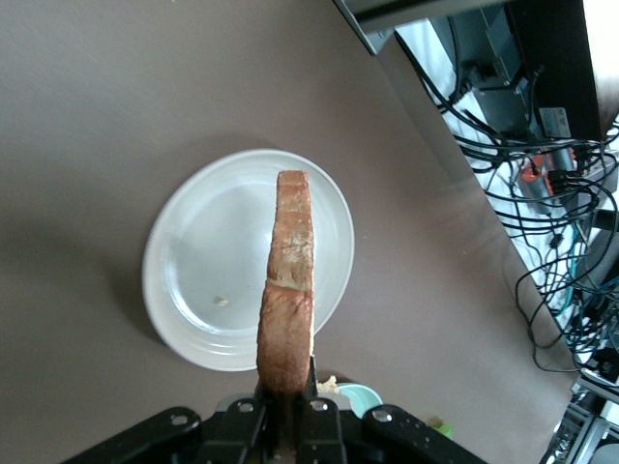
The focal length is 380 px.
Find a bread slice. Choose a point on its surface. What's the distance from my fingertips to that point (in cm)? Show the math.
Where the fingertips would meet: at (289, 377), depth ~ 16.4 cm
Bread slice: at (286, 311), depth ~ 12.2 cm
Ahead = object depth - fingertip depth = 12.2 - 16.4 = -4.2 cm
Right of the fingertips ~ 0.2 cm
Down from the fingertips ~ -3.8 cm
Straight-line distance = sqrt(ahead**2 + right**2 + down**2) = sqrt((-4.2)**2 + 0.2**2 + (-3.8)**2) = 5.7 cm
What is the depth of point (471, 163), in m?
0.521
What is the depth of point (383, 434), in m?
0.102
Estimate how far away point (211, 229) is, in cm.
31.2
